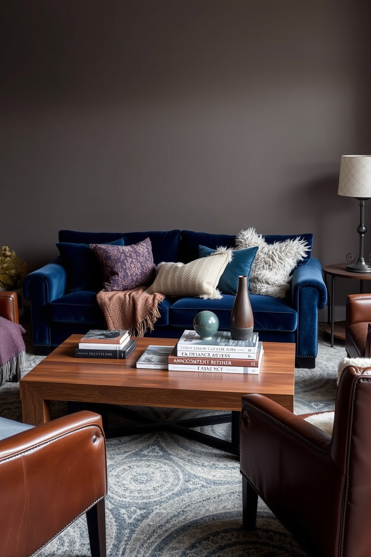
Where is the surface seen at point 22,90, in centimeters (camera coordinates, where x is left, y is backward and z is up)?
(144, -466, 166)

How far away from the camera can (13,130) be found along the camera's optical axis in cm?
473

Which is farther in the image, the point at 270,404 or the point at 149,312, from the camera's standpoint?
the point at 149,312

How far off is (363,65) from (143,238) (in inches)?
89.3

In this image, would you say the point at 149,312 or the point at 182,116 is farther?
the point at 182,116

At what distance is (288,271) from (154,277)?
39.3 inches

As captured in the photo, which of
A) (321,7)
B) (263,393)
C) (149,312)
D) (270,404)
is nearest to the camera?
(270,404)

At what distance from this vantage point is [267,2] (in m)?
4.27

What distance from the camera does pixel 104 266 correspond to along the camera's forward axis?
12.6ft

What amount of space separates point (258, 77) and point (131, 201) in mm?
1507

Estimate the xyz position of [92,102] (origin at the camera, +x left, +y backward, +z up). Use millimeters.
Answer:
(810, -4598, 1542)

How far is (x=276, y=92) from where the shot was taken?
438 cm

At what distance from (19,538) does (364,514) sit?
87 cm

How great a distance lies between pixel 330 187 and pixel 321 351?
4.74 ft

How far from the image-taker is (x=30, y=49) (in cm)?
460

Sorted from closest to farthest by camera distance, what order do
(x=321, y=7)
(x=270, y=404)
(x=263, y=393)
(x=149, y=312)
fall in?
(x=270, y=404)
(x=263, y=393)
(x=149, y=312)
(x=321, y=7)

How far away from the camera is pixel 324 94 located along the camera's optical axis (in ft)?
14.2

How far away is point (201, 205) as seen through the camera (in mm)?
4621

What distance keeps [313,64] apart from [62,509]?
3.96 meters

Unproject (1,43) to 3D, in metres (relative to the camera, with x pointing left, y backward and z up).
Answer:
(1.61, -4.61, 2.06)

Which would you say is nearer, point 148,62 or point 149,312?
point 149,312

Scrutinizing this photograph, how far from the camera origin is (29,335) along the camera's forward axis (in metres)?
4.27

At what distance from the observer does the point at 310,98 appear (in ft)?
14.3
